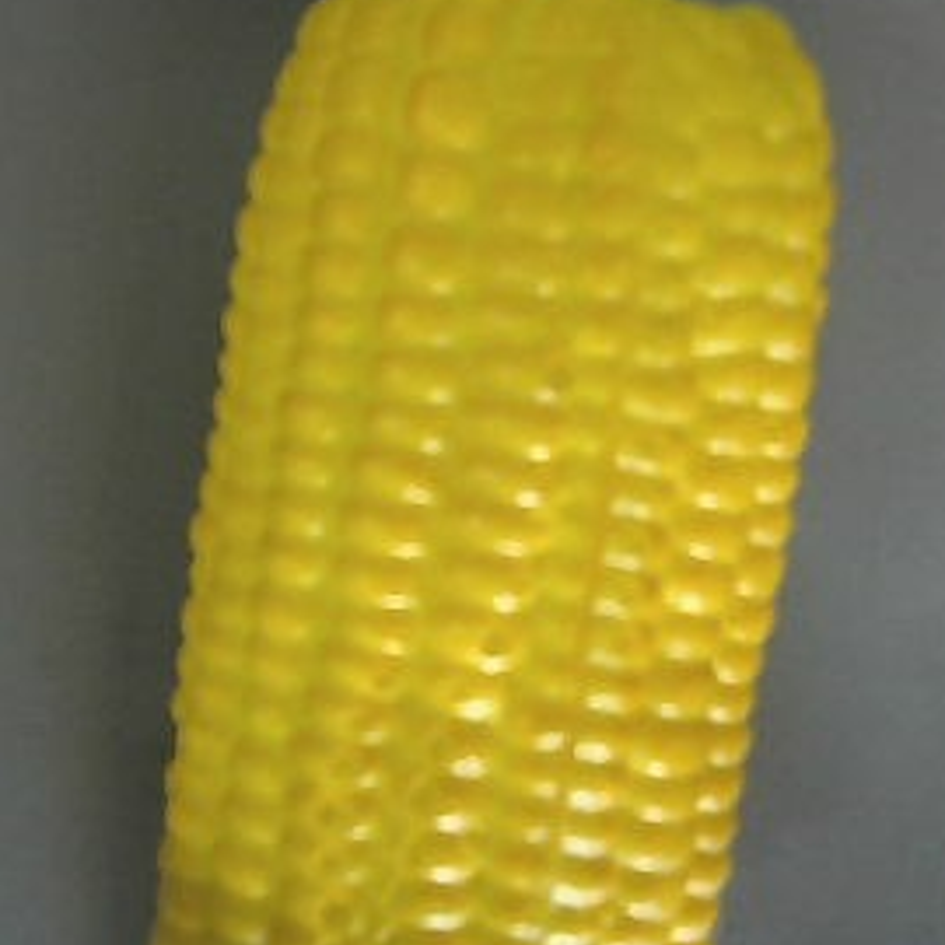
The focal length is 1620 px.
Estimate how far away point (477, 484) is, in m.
0.125
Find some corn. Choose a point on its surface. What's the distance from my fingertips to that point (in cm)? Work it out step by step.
Where the fingertips would meet: at (460, 926), depth ≈ 16.0 cm
Corn: at (491, 530), depth ≈ 12.5 cm
Forward = object depth - fingertip depth = 12.5 - 16.0 = -3.5 cm
Right of the fingertips ≈ 0.0 cm
Down from the fingertips ≈ -4.4 cm
Total distance = √(forward² + right² + down²) = √((-3.5)² + 0.0² + (-4.4)²) = 5.6 cm
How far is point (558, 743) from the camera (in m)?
0.125
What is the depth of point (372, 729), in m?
0.127
